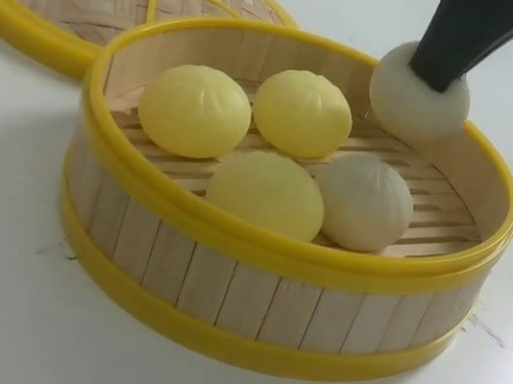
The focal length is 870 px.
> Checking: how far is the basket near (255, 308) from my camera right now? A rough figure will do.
36 cm
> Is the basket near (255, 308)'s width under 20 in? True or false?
true
